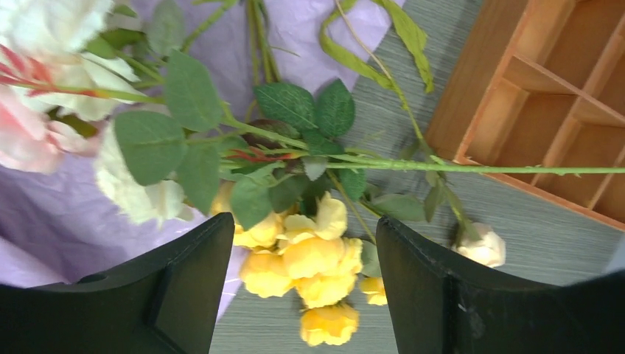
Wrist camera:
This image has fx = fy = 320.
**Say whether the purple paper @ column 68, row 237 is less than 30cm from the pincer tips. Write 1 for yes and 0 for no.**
1

